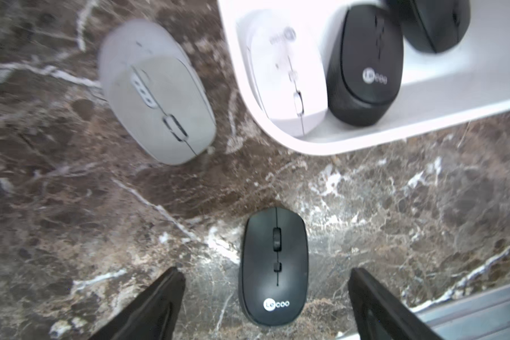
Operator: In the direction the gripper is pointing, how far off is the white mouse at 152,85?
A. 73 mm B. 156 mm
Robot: A. 73 mm
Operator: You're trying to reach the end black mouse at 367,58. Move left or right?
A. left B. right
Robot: B. right
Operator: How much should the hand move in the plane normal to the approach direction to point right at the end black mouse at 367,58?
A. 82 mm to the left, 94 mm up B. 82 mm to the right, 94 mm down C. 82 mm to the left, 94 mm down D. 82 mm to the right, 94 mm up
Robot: D. 82 mm to the right, 94 mm up
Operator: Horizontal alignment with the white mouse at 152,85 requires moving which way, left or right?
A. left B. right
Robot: A. left
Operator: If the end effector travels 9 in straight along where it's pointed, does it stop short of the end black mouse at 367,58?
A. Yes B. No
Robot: B. No
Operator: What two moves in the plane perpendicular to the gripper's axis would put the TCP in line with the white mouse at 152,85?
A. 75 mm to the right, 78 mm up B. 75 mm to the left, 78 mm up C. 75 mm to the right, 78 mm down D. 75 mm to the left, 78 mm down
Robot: B. 75 mm to the left, 78 mm up
